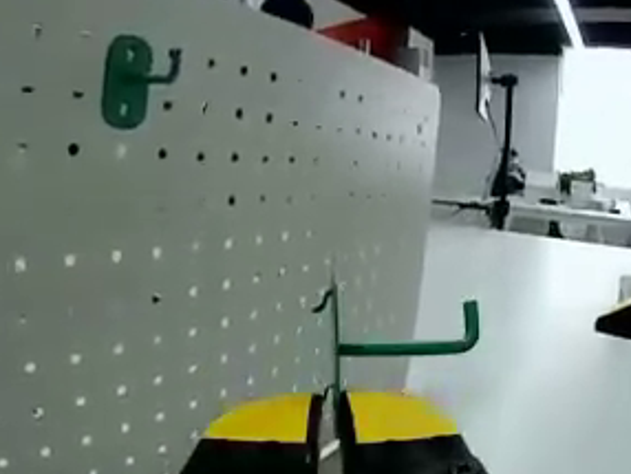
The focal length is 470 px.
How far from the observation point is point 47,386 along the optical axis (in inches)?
7.67

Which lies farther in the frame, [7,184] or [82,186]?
[82,186]

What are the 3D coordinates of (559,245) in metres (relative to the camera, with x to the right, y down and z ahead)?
(0.958, 0.060, 1.670)

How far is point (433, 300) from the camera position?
95.0 centimetres

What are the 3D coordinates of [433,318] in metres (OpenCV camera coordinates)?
(0.217, 0.155, 0.841)

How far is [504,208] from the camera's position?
2.22 m

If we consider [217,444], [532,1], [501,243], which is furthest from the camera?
[532,1]

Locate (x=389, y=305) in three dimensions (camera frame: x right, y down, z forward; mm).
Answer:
(75, 71, 471)

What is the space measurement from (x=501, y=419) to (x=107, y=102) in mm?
515

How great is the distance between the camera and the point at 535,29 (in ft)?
15.83

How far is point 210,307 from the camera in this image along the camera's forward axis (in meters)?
0.28

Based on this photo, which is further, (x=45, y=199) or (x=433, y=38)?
(x=433, y=38)

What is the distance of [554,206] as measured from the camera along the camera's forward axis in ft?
11.59

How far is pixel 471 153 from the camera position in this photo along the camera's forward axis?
5237 mm

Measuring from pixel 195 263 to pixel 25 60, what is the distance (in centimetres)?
14.4

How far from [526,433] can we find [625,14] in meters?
5.14

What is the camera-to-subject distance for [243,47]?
0.25m

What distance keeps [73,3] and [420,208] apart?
0.40m

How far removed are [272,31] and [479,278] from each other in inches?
39.73

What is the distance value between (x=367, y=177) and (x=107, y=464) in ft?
0.97

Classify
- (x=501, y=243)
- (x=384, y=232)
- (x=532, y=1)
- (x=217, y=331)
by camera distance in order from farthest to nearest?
(x=532, y=1) > (x=501, y=243) > (x=384, y=232) > (x=217, y=331)

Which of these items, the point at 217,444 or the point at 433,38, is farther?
the point at 433,38

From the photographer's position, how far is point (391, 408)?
9.6 centimetres
